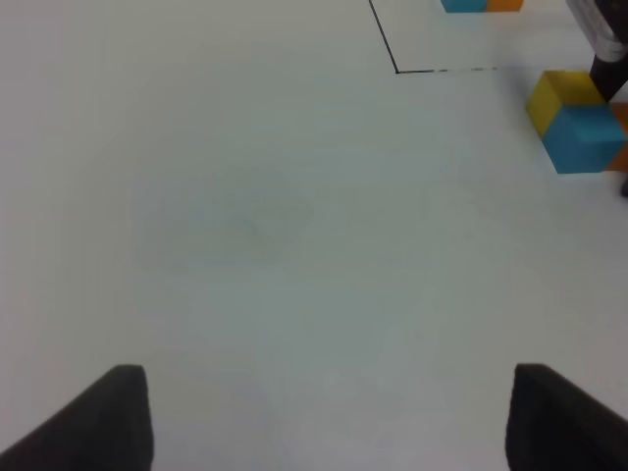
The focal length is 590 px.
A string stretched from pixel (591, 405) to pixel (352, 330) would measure 0.275 m.
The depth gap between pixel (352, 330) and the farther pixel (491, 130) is 0.125 m.
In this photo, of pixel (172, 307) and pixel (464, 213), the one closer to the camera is pixel (172, 307).
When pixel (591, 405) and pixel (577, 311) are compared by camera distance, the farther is pixel (577, 311).
